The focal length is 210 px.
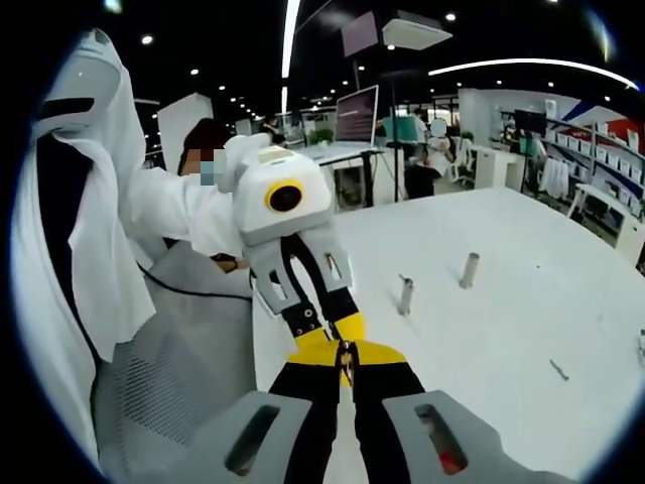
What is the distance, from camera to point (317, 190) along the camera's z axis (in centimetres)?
14.9

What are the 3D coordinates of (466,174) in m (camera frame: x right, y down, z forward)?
(2.214, -1.220, 2.997)

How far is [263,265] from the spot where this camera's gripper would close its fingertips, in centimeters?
8.4

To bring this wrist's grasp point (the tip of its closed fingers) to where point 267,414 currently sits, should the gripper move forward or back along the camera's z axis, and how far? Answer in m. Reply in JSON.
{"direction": "back", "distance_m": 0.077}

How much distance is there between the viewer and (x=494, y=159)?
2.38 meters

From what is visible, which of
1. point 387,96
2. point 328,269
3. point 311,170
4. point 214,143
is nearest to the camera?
point 311,170

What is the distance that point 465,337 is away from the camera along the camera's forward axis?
0.24m

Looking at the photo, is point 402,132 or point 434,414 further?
point 402,132

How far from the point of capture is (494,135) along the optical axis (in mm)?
3588

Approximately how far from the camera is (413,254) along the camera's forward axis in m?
0.44

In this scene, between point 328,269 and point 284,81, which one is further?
point 284,81

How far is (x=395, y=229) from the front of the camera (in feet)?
1.77

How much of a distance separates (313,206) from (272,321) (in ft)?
0.78

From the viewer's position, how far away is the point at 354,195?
2.79 meters

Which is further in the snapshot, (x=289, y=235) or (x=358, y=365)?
(x=289, y=235)

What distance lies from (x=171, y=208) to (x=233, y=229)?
0.09 meters

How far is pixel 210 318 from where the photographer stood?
26.7 centimetres

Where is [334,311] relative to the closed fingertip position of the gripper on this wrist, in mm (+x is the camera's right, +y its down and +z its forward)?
(-5, -16, 21)

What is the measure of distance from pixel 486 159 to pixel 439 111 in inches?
120.15

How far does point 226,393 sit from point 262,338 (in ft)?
0.35

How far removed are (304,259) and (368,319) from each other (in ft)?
0.57

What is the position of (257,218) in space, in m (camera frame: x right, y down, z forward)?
(-0.056, -0.020, 0.144)

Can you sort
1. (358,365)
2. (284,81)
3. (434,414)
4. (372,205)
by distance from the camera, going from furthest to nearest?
1. (284,81)
2. (372,205)
3. (358,365)
4. (434,414)

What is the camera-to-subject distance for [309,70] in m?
3.57

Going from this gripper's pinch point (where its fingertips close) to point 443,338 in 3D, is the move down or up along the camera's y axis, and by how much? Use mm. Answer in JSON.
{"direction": "down", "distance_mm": 66}

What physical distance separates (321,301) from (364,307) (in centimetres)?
18.6

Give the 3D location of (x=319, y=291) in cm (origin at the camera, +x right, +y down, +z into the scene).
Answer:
(-1.2, 3.5, 16.4)
